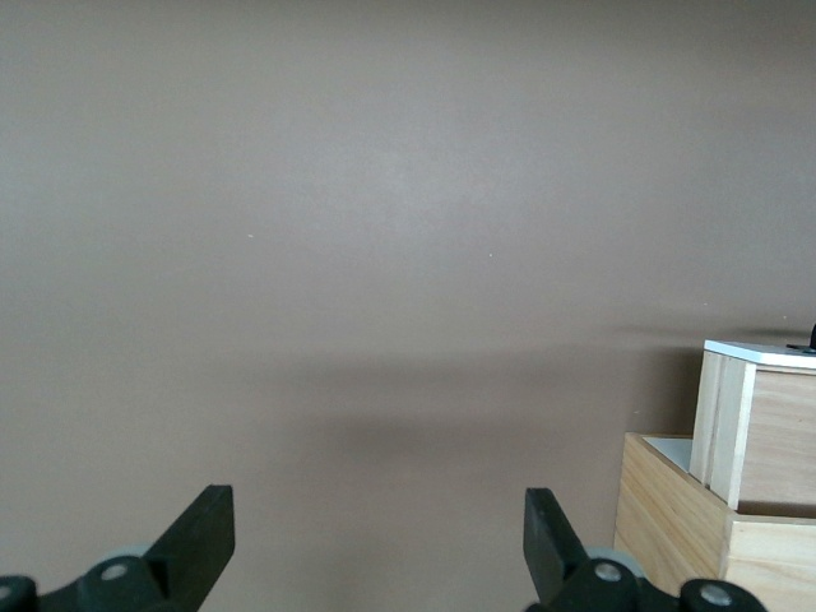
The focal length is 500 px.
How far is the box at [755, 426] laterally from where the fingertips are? right: 12.7 in
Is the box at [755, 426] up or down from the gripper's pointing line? down
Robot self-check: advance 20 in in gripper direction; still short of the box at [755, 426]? no
